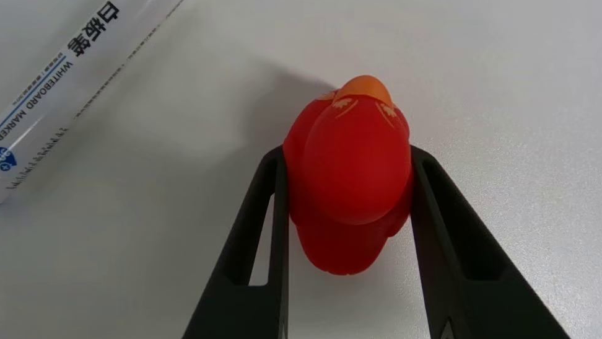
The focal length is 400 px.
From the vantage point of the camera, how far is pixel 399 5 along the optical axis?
0.441ft

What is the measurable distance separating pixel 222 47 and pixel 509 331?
0.382 feet

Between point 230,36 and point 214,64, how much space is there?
0.011 m

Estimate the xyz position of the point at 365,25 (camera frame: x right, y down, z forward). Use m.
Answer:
(0.022, -0.049, 0.135)

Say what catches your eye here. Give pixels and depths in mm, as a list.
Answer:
- white-and-blue whiteboard marker [73, 66]: 121 mm
- small red duck [348, 178]: 92 mm

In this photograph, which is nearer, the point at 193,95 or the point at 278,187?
the point at 278,187

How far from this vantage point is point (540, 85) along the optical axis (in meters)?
0.132

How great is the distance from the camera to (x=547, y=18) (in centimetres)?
13.2

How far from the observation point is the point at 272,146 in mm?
134

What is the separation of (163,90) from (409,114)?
8.3 centimetres

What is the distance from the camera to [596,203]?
0.426 ft

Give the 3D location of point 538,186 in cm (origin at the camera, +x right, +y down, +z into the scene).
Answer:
(8.1, 0.6, 13.1)

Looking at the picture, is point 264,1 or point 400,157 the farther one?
point 264,1

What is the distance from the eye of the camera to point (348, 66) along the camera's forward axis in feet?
0.441

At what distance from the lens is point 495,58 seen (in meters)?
0.133

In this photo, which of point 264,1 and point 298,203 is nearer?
point 298,203

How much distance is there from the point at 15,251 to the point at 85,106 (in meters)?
0.055

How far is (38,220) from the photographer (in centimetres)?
13.7
